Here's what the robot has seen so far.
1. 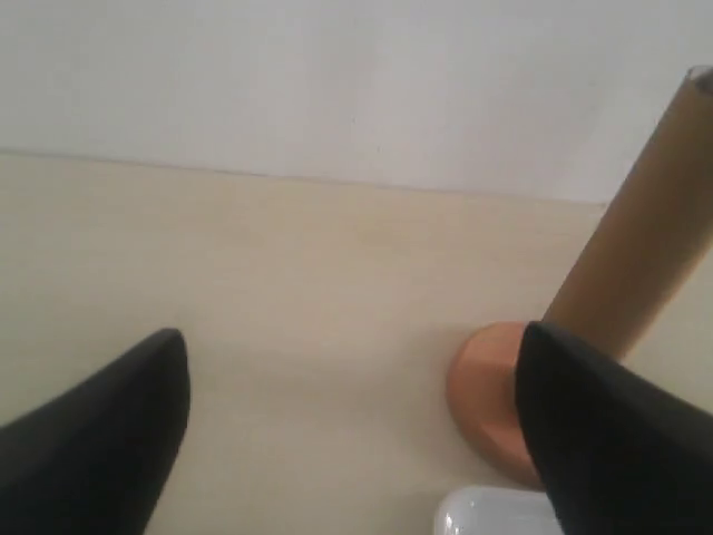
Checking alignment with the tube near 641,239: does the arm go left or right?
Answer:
Right
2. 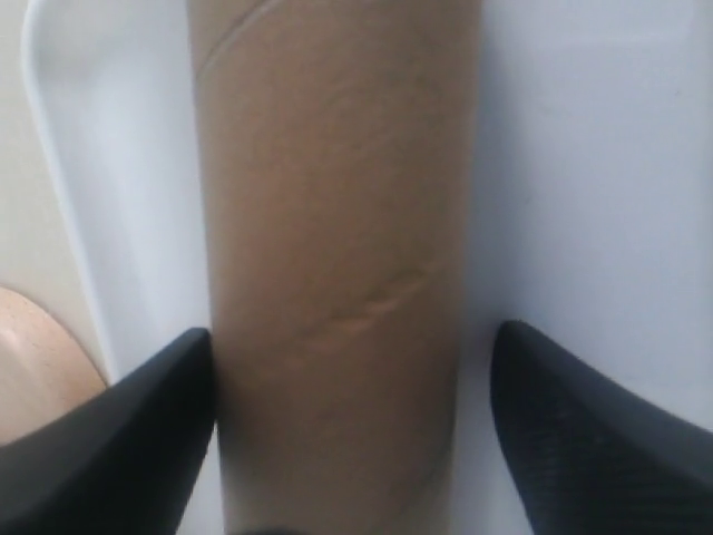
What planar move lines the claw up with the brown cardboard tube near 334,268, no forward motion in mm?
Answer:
Left by 5 mm and up by 37 mm
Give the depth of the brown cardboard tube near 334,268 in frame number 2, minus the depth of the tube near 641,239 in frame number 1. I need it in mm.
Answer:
-194 mm
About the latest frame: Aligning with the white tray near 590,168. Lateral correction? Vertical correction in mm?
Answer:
Right by 47 mm and up by 46 mm
